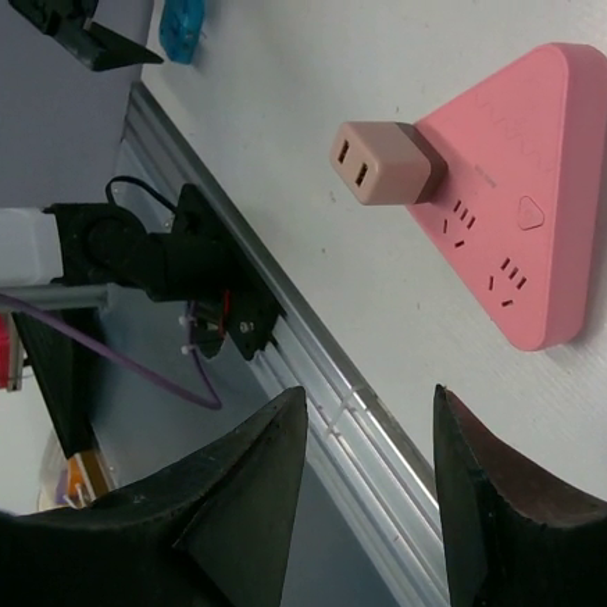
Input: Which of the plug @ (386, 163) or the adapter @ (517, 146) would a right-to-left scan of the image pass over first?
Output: the adapter
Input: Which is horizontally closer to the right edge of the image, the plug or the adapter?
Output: the adapter
